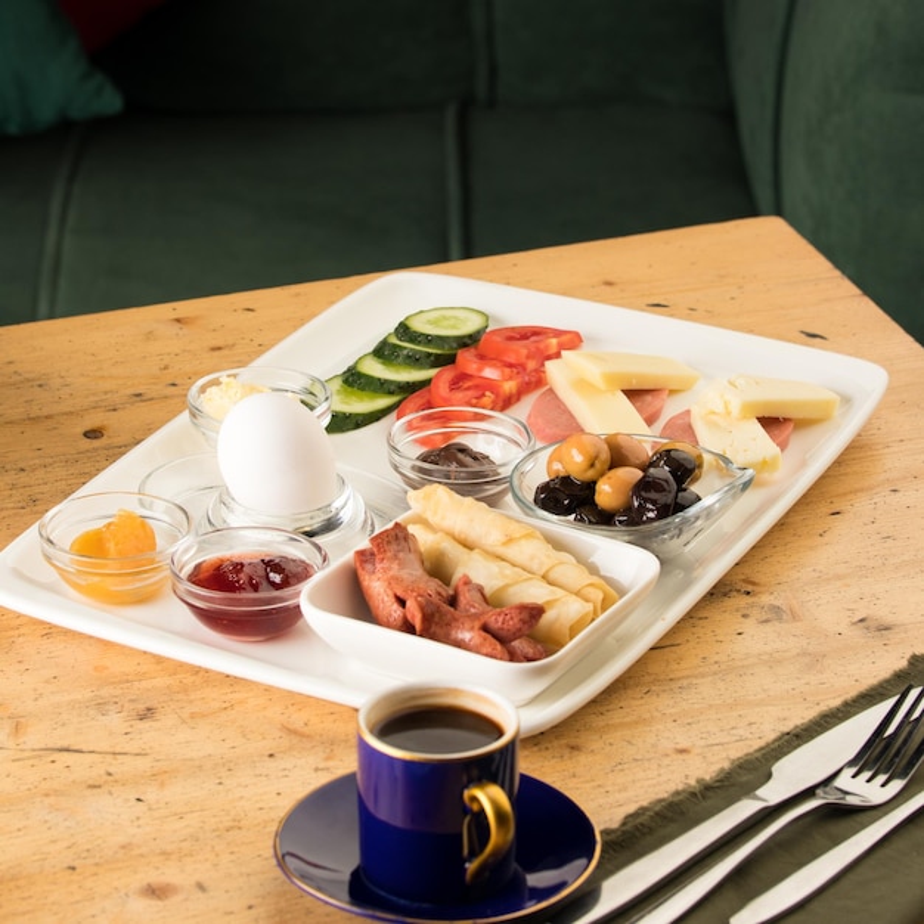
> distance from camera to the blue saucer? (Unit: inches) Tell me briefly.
Estimated at 28.4 inches.
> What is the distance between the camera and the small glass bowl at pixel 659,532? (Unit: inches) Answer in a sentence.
I'd say 37.2 inches.
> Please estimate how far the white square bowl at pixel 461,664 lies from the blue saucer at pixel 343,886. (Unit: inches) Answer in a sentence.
The distance is about 5.3 inches.
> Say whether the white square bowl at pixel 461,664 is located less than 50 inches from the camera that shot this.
Yes
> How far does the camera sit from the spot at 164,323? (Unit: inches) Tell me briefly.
Looks like 49.7 inches.
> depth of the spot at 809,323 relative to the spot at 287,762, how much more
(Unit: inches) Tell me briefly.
Close to 16.8 inches.
